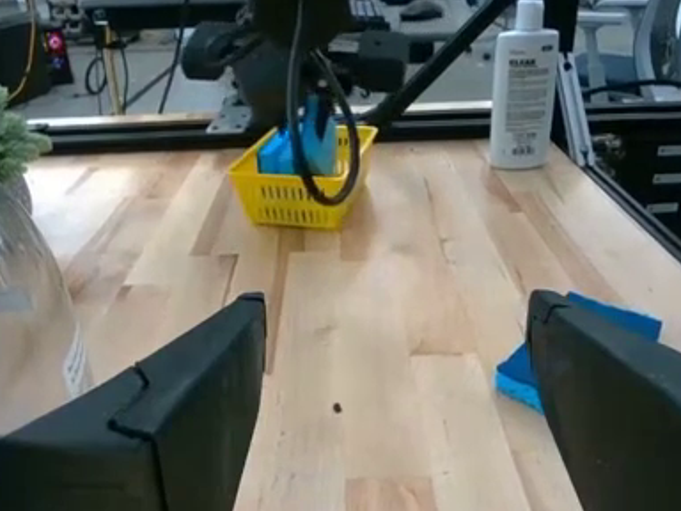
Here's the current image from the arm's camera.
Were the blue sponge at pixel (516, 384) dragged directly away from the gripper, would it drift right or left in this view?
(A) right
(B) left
A

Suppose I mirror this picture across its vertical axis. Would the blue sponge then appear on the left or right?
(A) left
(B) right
A

